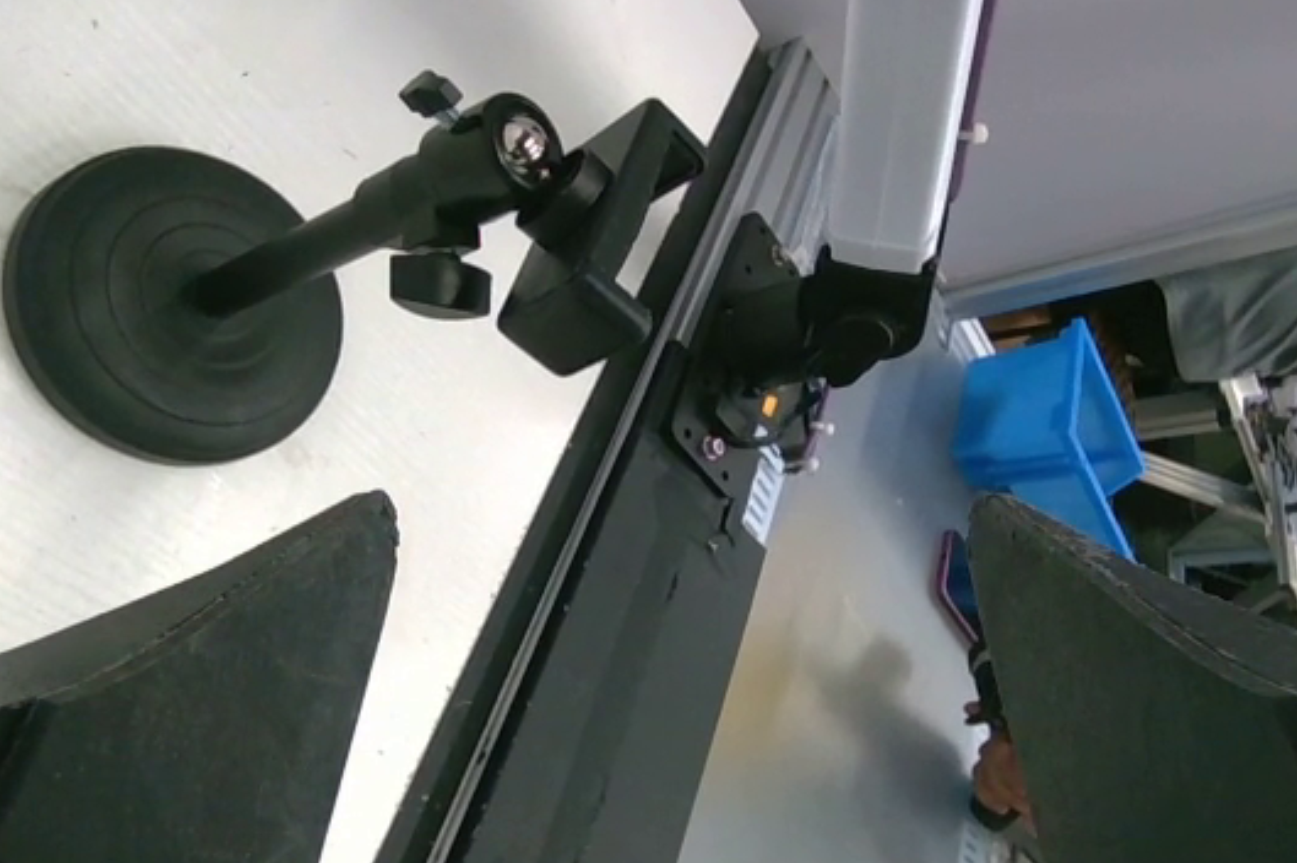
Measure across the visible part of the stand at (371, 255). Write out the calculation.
Actual size ≈ 21.2 cm
Endpoints: (15, 346), (697, 173)
Size in pixels = √((697 - 15)² + (346 - 173)²) = 704 px
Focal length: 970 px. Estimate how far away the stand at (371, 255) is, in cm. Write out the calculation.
Distance from the camera = focal length · actual size / size in pixels = 970 · 21.2 / 704 = 29.2 cm
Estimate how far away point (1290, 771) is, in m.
0.069
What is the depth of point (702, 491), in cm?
55.2
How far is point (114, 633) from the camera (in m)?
0.090
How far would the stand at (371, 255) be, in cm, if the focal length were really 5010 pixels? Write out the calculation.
Distance from the camera = focal length · actual size / size in pixels = 5010 · 21.2 / 704 = 150.9 cm
